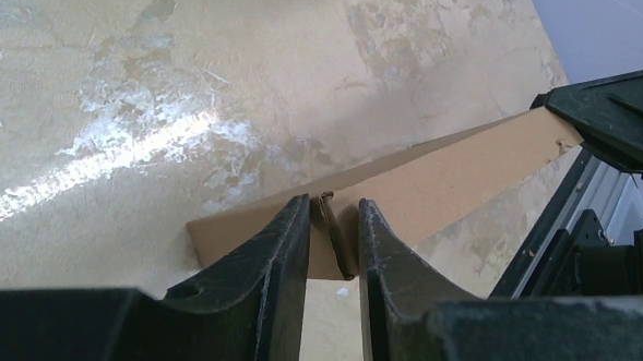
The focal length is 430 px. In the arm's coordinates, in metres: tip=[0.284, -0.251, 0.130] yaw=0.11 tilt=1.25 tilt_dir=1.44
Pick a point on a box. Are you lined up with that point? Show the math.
Box: pixel (426, 185)
Spot straight below the gripper: (332, 207)
Error right in the image: about 0.045 m
Error up in the image: about 0.013 m
Image right, in the arm's axes = (cos(yaw), sin(yaw)) = (cos(0.11), sin(0.11)) = (0.994, 0.110)
Image up, in the arm's axes = (-sin(yaw), cos(yaw)) = (-0.110, 0.994)
Move = error right * image right + error up * image up = 0.045 * (0.994, 0.110) + 0.013 * (-0.110, 0.994) = (0.043, 0.018) m
New position = tip + move = (0.284, -0.251) + (0.043, 0.018) = (0.327, -0.233) m
Distance to move = sqrt(0.043^2 + 0.018^2) = 0.047 m
Lined up (within 0.02 m)? 0.047 >= 0.02, so no
